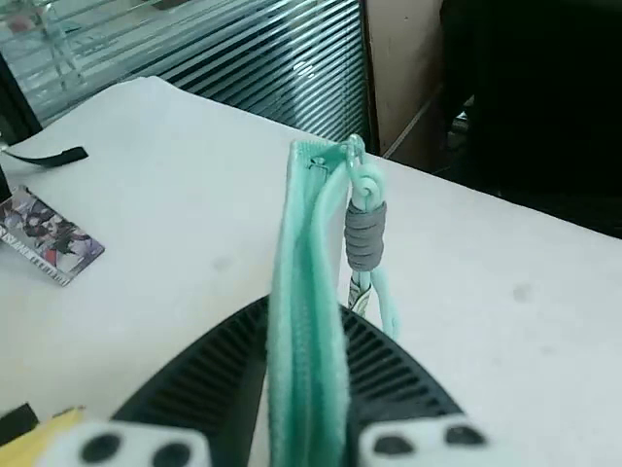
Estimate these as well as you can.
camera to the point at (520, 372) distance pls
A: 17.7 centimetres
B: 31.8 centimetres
B
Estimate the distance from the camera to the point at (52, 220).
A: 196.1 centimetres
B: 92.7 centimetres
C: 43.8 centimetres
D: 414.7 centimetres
C
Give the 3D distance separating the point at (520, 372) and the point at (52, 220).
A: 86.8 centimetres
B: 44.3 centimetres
B
